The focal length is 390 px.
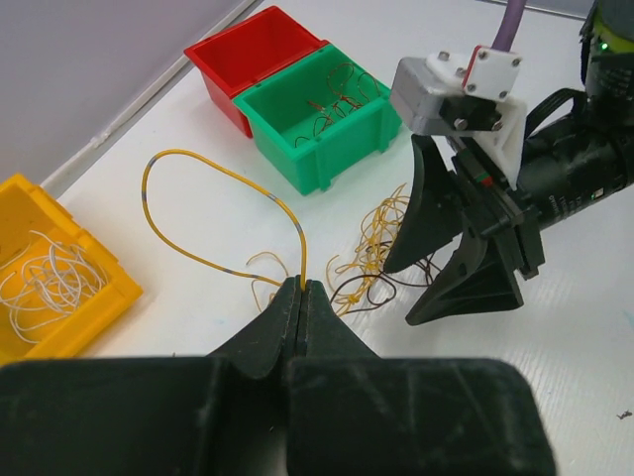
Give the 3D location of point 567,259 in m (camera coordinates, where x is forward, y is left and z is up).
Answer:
(0.382, -0.246, -0.016)

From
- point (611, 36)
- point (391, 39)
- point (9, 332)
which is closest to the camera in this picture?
point (611, 36)

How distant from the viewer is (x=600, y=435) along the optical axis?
0.305 m

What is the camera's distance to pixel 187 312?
0.387m

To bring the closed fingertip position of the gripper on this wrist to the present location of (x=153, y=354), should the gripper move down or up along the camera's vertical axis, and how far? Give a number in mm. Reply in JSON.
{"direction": "down", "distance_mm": 90}

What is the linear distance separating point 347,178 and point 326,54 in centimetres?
14.9

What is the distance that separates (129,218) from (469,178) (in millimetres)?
388

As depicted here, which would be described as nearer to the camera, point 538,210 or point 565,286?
point 538,210

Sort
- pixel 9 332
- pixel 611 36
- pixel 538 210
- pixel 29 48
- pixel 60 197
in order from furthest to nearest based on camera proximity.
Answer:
1. pixel 60 197
2. pixel 29 48
3. pixel 9 332
4. pixel 538 210
5. pixel 611 36

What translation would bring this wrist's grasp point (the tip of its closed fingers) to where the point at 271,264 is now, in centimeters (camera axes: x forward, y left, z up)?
(25.8, 4.4, -0.5)

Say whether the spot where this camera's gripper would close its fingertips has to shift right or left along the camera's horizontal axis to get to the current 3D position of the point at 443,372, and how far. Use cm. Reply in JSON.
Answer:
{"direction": "right", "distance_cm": 1.7}

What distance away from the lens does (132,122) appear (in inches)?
21.85

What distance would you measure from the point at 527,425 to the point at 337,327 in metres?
0.066

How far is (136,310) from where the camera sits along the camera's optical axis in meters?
0.393

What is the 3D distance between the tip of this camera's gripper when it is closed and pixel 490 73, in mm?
118

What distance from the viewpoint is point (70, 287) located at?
1.242ft

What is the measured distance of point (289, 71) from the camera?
44.2cm

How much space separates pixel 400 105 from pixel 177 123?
419 millimetres

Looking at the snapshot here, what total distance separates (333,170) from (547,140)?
0.250 metres

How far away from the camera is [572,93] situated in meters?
0.203

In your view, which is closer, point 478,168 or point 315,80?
point 478,168

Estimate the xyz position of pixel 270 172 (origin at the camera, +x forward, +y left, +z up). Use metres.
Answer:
(0.470, 0.059, 0.086)

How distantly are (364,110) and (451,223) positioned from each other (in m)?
0.170

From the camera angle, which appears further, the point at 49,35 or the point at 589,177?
the point at 49,35

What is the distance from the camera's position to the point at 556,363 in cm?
33.5

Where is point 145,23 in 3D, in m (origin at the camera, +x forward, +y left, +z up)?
(0.538, 0.245, 0.308)

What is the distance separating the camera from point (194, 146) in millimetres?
503
